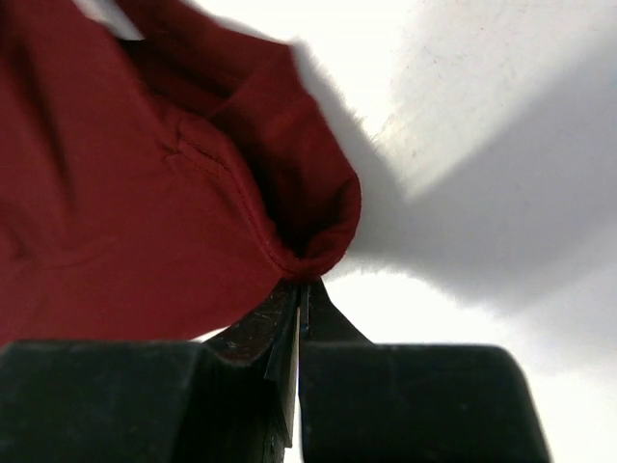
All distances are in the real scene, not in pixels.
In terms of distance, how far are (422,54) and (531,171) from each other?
50 millimetres

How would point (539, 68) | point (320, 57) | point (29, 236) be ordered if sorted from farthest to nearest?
point (29, 236), point (320, 57), point (539, 68)

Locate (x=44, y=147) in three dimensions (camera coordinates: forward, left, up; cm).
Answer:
(17.3, 12.6, 3.8)

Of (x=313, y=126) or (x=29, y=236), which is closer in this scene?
(x=313, y=126)

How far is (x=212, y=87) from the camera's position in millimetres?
145

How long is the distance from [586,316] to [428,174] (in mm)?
72

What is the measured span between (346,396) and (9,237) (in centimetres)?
24.6

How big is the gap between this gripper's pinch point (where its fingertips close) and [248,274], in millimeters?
30

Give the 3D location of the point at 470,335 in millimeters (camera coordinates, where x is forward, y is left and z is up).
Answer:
(146, -60, -41)

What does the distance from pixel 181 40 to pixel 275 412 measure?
0.450 ft

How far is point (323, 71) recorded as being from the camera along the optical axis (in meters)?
0.13

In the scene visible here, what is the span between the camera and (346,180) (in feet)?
0.46

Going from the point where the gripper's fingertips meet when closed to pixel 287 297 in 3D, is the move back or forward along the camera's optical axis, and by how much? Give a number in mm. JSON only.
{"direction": "back", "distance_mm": 41}

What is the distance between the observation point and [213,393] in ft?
0.12

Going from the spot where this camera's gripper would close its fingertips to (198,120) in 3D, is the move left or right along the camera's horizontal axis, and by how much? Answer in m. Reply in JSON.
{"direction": "left", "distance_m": 0.040}

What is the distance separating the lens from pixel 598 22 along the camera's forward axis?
0.10 m

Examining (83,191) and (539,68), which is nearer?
(539,68)

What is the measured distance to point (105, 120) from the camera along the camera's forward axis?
0.531 feet

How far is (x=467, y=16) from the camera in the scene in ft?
0.36

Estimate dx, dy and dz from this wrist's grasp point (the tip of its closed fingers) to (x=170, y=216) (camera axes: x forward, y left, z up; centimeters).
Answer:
(2.1, 6.1, 2.4)

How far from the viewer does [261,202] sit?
14.5 cm

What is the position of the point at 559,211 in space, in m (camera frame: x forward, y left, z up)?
(0.118, -0.077, 0.006)

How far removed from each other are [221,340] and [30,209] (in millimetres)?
175

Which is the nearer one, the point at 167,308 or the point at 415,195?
the point at 415,195

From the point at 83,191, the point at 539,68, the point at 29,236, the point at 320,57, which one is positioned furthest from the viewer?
the point at 29,236

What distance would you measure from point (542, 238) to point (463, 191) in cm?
2.9

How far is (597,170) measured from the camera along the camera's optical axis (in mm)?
110
